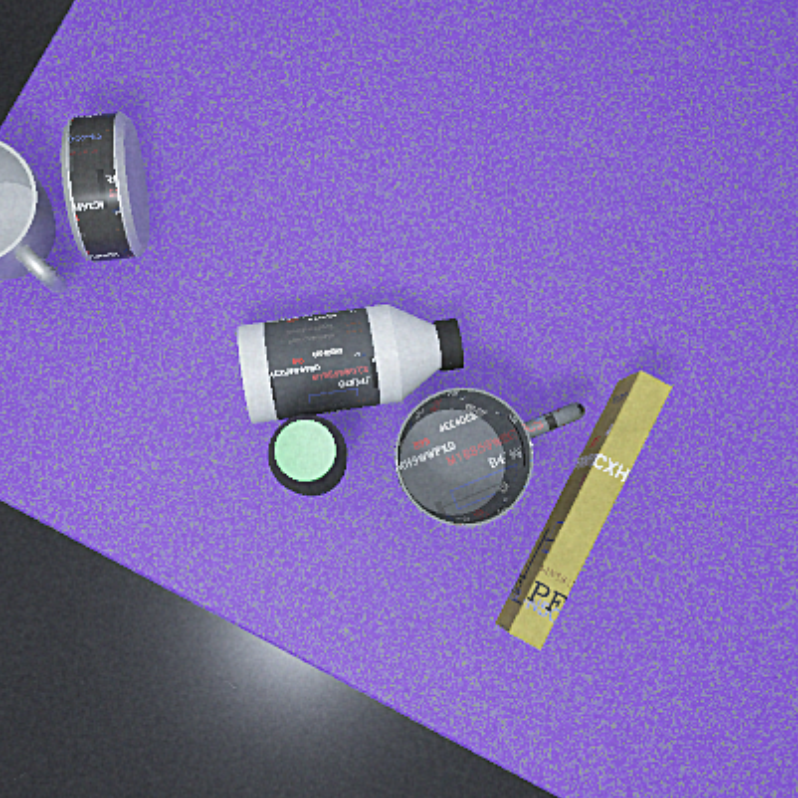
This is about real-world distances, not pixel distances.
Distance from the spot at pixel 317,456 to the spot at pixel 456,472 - 5.6in
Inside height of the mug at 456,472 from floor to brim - 2.6in
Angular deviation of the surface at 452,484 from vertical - 90 degrees
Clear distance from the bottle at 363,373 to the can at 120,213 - 2.8in
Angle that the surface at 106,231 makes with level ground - 53 degrees
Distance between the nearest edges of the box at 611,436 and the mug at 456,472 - 0.6in
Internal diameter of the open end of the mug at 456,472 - 2.8in
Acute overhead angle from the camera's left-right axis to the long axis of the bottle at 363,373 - 9 degrees
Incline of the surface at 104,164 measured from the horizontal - 0 degrees
